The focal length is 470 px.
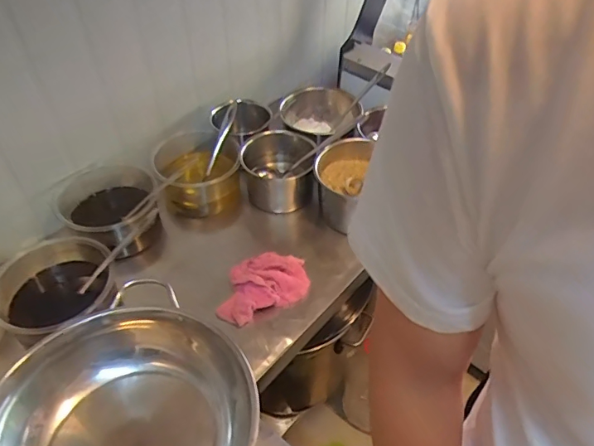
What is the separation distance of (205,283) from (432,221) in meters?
0.762

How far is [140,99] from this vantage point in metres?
0.896

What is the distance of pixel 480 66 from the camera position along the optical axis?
0.211 m

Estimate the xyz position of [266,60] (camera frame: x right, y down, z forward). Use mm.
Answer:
(-76, -404, 1162)

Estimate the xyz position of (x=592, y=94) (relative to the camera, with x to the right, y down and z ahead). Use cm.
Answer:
(11.9, -5.2, 18.7)

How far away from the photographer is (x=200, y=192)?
35.97 inches

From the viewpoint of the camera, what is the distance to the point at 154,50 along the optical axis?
78.3 centimetres

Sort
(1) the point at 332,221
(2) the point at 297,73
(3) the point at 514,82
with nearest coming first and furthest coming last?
(3) the point at 514,82
(1) the point at 332,221
(2) the point at 297,73

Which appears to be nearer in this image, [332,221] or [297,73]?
[332,221]

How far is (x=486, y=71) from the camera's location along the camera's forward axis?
21.0cm

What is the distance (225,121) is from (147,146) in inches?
7.02

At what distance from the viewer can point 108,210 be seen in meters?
0.955

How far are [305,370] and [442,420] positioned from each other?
89.1 cm

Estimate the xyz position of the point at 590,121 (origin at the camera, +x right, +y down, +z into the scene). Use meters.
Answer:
(0.119, -0.041, 0.189)

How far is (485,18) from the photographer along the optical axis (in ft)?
0.688

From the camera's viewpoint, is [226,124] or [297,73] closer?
[226,124]

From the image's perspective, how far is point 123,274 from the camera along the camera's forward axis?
87.0 centimetres

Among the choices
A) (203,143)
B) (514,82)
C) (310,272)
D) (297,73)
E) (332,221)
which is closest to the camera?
(514,82)

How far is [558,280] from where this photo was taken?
0.211m

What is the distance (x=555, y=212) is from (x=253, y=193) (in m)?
0.813

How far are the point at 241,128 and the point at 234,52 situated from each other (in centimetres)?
17.4

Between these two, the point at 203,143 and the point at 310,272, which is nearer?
the point at 310,272

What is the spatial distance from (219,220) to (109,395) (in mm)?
386
